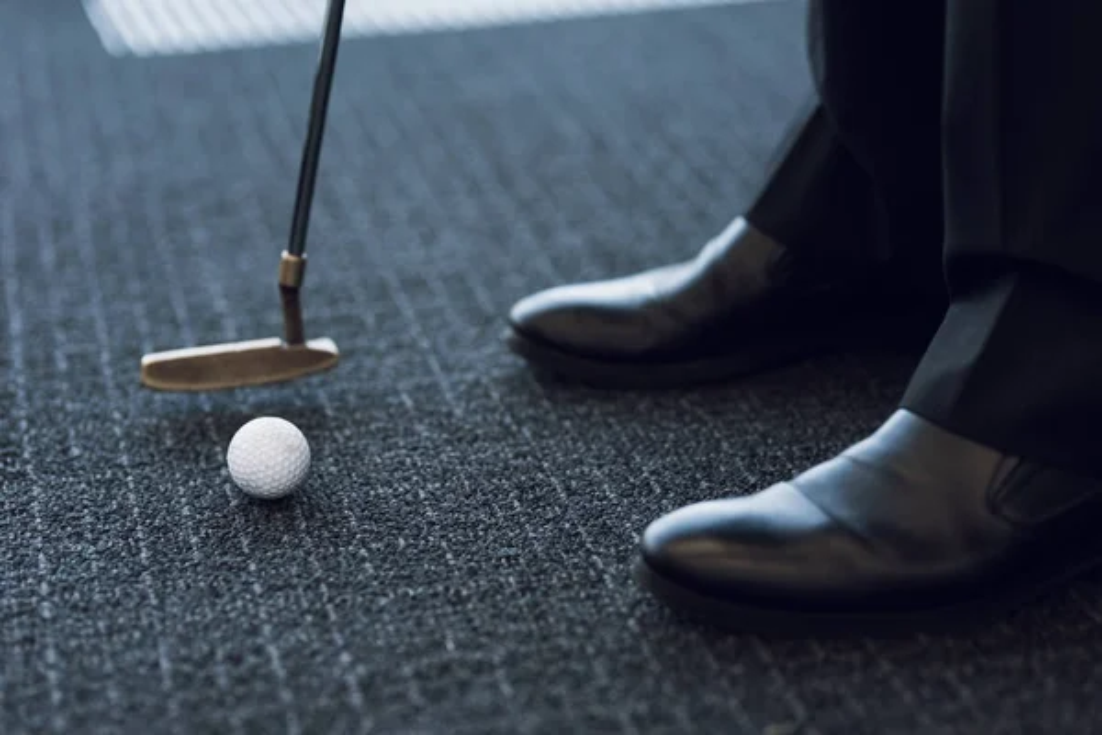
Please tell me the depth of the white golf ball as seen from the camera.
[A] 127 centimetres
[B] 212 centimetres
A
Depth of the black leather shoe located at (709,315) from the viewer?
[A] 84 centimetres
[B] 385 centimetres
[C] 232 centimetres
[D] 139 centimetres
D
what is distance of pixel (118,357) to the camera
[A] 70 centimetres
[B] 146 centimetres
B
